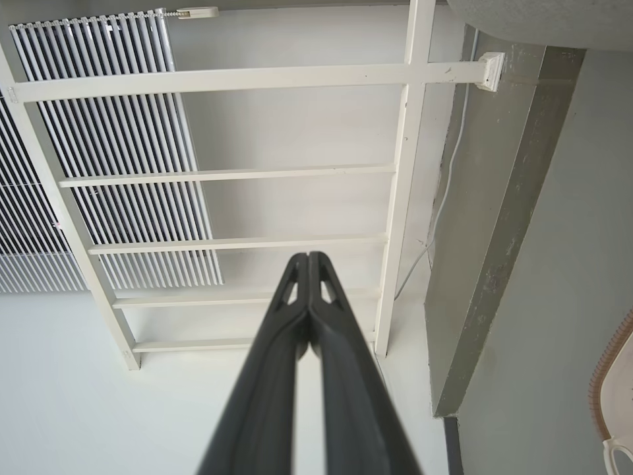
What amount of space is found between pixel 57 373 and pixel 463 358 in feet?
4.379

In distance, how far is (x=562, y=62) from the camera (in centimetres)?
54.6

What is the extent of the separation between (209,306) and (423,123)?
905 mm

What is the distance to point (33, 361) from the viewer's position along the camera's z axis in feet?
3.517

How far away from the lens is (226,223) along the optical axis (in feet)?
3.664

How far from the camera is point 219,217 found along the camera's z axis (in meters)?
1.101

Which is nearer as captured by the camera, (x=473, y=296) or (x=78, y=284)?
(x=473, y=296)

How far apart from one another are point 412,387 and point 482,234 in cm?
60.8

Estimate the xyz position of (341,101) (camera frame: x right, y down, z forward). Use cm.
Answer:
(7.2, -38.8, 93.1)

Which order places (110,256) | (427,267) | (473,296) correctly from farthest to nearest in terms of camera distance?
(427,267) → (110,256) → (473,296)

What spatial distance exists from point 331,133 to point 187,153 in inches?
16.70

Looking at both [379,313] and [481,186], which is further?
[379,313]

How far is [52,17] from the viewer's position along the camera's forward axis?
2.167 ft

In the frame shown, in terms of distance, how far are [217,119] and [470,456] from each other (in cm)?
127.7

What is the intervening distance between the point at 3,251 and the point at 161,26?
0.973 metres

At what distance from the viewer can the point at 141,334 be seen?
3.503 feet

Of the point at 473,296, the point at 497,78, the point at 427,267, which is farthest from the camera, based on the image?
the point at 427,267

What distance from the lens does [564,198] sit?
2.007ft

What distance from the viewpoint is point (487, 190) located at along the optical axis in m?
0.735

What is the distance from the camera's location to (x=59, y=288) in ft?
3.740

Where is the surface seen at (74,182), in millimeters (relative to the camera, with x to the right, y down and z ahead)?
(-613, -139, 777)

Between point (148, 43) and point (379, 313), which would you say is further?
point (379, 313)

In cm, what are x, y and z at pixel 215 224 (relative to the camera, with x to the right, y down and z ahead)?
(-35.0, -4.3, 111.4)
